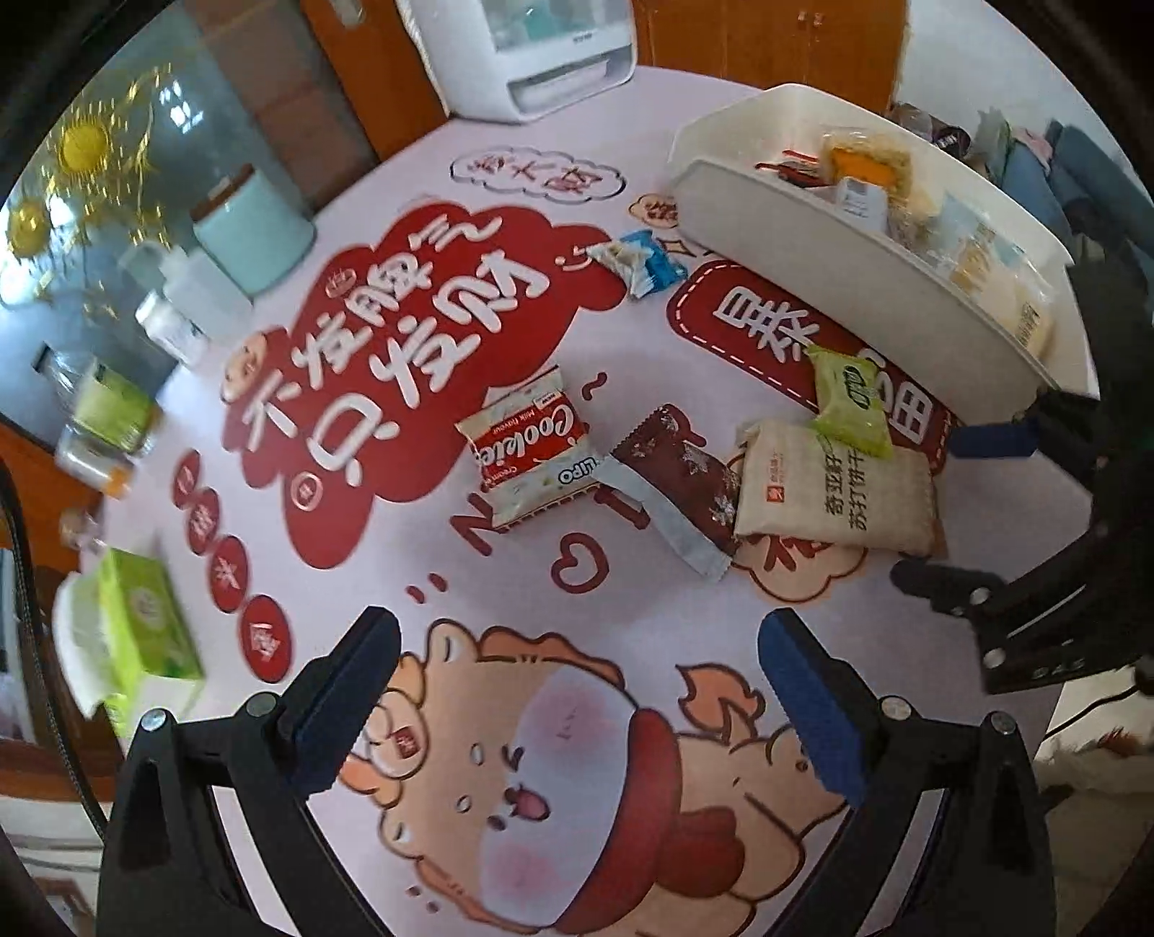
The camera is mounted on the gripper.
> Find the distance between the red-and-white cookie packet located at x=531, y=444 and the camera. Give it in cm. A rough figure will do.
approx. 23 cm
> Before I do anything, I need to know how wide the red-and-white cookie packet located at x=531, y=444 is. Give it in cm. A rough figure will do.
approx. 6 cm
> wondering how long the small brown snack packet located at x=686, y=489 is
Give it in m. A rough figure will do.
approx. 0.07 m
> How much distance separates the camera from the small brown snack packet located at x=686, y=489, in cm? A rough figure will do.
approx. 21 cm
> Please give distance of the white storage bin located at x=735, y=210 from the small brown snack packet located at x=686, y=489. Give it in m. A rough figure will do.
approx. 0.18 m
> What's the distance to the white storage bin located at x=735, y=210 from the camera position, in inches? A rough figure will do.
approx. 9 in
